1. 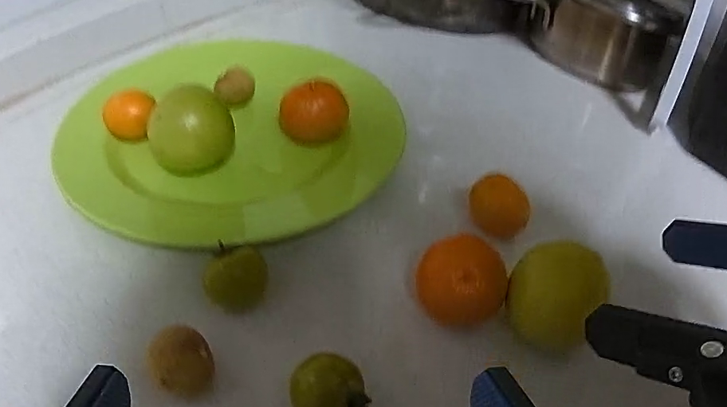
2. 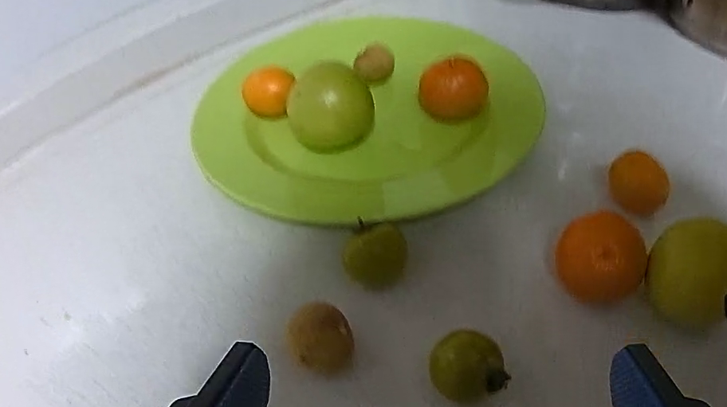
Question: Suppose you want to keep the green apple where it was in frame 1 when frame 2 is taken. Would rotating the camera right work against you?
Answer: no

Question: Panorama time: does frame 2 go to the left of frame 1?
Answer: yes

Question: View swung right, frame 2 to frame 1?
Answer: yes

